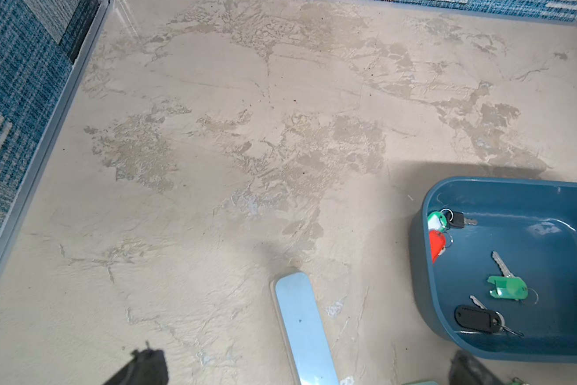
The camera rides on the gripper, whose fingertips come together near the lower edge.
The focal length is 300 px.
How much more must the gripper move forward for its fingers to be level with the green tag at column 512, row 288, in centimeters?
19.3 centimeters.
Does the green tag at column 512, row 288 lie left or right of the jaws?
Right.
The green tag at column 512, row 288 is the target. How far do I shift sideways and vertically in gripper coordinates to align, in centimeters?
23.3 centimeters right, 15.0 centimeters down.
